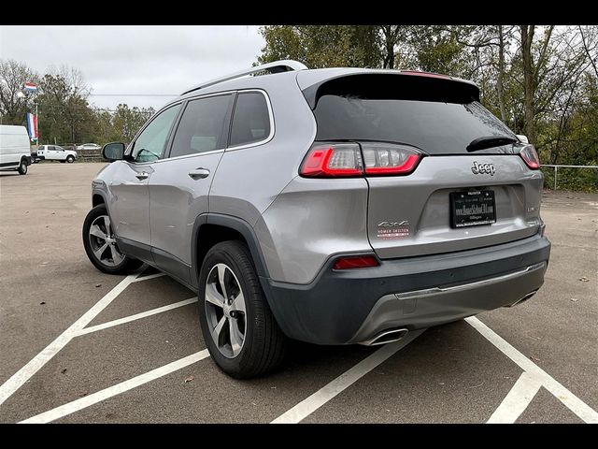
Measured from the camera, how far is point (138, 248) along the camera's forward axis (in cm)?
434

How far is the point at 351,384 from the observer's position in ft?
9.49

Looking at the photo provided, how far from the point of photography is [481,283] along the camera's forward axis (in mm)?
2570

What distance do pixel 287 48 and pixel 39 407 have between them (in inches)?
811

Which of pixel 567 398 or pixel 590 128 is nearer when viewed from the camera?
pixel 567 398

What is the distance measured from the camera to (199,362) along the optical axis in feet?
10.6

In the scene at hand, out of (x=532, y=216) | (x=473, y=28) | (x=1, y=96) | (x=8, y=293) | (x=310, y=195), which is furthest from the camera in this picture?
(x=1, y=96)

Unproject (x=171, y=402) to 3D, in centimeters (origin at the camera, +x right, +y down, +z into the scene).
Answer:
(-71, 98, 271)

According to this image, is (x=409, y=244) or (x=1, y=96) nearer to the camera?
(x=409, y=244)

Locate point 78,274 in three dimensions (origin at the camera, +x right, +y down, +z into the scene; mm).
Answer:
(-2475, 560, 5488)

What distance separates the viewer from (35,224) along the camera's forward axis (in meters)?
9.09

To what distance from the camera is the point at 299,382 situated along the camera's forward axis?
2.93m

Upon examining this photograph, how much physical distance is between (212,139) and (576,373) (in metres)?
2.78

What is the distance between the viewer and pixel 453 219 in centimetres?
256

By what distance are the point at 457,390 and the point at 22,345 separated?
2.97 m

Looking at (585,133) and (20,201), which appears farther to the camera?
(585,133)

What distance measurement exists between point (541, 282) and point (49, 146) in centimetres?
5172

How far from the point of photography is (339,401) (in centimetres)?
271

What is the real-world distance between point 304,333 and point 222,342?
831mm

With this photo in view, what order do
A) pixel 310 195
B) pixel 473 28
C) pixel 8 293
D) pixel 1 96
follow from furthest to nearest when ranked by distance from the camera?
pixel 1 96 → pixel 473 28 → pixel 8 293 → pixel 310 195

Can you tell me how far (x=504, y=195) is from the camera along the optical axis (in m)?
2.81

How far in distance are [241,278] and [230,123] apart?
1.08 m

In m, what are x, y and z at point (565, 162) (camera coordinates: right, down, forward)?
(10.57, -2.46, 19.42)
